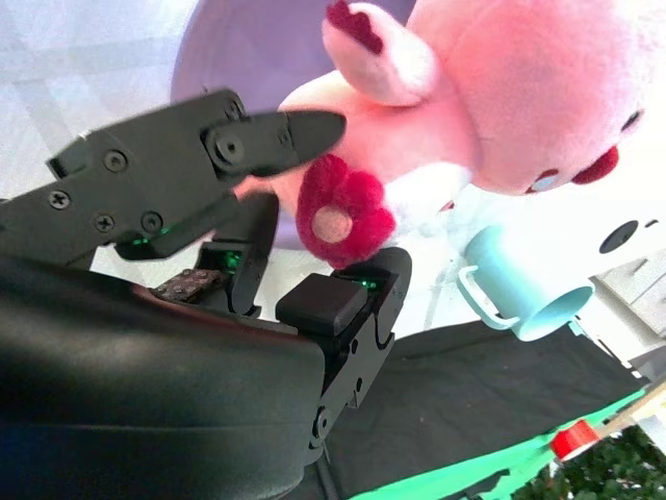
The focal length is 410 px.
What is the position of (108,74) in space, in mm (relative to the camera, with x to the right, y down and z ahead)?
(-107, -84, 192)

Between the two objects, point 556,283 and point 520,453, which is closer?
point 556,283

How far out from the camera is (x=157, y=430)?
0.192 ft

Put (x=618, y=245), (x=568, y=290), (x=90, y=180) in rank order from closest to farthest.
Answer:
1. (x=90, y=180)
2. (x=568, y=290)
3. (x=618, y=245)

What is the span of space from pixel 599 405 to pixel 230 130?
0.979m

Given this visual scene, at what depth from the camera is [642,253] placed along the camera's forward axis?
60.2 centimetres

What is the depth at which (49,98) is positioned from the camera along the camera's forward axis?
18.8 centimetres

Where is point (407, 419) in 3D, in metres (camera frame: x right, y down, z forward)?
(0.131, 0.304, 0.747)

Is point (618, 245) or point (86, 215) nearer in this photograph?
point (86, 215)

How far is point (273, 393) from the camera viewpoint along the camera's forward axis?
0.075m

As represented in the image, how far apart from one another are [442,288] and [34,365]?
1.391 ft

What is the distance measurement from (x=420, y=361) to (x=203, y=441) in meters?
0.799

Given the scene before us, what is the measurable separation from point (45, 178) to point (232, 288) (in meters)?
0.157

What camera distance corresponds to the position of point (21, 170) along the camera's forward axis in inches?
8.04

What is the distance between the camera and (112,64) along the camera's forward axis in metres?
0.189

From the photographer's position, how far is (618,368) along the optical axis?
34.45 inches

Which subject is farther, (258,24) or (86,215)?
(258,24)

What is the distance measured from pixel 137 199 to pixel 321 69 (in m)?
0.178

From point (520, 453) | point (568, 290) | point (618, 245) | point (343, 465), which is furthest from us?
point (520, 453)

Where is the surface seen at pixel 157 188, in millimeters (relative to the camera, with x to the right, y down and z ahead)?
(-33, -12, 76)

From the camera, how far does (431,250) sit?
38.7 cm

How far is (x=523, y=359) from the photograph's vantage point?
0.854 m
